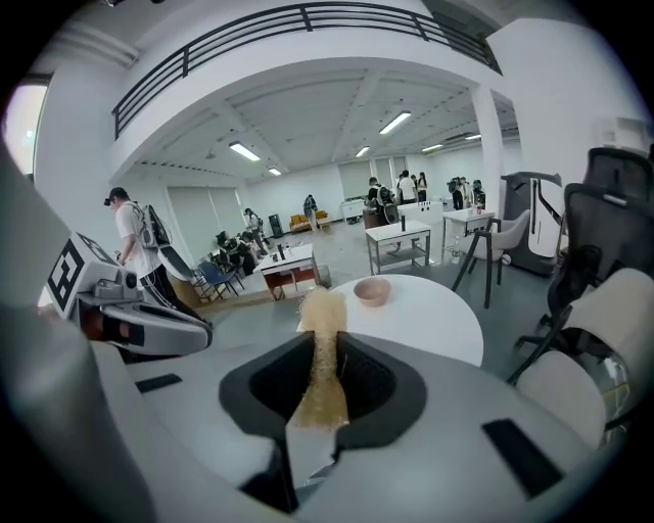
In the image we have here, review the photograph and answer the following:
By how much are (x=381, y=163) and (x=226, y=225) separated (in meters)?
6.183

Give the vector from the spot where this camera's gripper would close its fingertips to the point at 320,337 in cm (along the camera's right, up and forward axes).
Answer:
(0.1, -0.3, -0.4)

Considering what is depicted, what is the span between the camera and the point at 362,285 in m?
0.511

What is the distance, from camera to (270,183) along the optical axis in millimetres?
5606

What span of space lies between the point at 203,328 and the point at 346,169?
257.98 inches

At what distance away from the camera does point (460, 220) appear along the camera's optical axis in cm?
164.1

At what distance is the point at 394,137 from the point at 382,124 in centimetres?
143.0

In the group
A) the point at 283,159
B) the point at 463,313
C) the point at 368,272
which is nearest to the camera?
the point at 463,313

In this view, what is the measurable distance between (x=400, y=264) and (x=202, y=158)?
4551 millimetres

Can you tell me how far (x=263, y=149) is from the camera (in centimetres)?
329.6

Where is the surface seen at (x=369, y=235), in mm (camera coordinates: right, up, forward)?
(485, 270, 1794)

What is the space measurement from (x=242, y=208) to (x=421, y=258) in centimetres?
634.0

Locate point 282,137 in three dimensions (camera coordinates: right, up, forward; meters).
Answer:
(-1.081, 2.832, 2.994)

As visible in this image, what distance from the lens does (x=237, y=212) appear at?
530.1 cm

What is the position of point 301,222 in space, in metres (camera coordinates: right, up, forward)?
(-1.084, 1.459, 6.110)

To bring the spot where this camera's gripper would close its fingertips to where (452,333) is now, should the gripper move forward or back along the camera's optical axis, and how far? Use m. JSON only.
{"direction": "forward", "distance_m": 0.182}

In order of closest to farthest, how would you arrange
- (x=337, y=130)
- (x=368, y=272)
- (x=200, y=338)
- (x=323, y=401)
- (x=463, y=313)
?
(x=323, y=401), (x=200, y=338), (x=463, y=313), (x=368, y=272), (x=337, y=130)

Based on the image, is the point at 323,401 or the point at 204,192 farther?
the point at 204,192

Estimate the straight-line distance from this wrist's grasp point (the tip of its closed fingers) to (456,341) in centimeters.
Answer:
36.5

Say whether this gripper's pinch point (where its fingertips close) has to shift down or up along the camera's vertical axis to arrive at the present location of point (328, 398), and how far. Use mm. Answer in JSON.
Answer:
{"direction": "down", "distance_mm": 45}

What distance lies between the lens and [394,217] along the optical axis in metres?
3.170

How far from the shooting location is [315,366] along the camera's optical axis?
0.096m

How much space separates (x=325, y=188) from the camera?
5.787 metres

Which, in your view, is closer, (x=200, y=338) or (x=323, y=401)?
(x=323, y=401)

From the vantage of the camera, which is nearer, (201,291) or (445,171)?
(201,291)

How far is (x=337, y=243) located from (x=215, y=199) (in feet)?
13.218

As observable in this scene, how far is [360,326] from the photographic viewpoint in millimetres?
401
